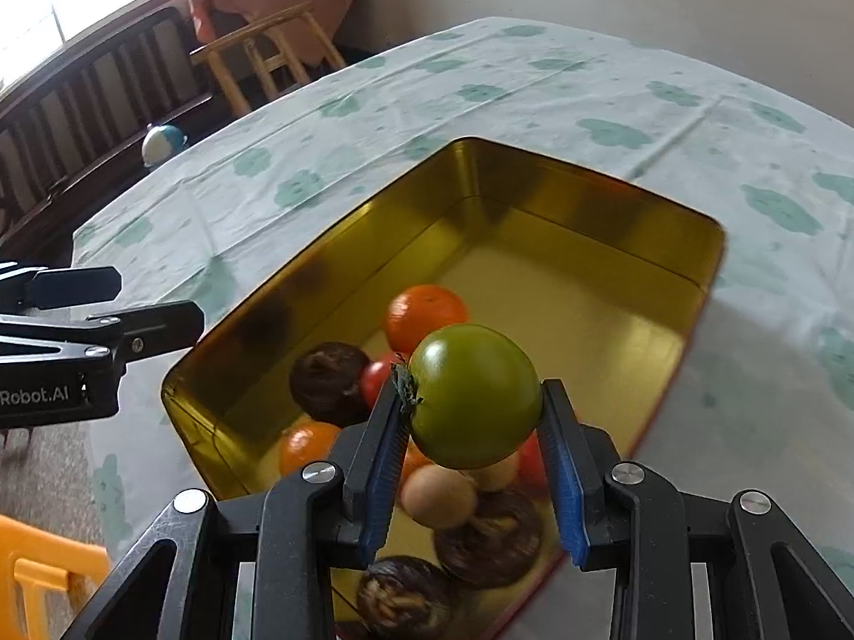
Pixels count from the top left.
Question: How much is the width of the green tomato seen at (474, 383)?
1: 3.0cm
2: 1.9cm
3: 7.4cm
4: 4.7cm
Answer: 1: 3.0cm

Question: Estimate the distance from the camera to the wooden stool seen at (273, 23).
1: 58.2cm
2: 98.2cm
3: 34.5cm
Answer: 2: 98.2cm

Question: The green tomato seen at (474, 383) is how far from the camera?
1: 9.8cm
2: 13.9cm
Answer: 1: 9.8cm

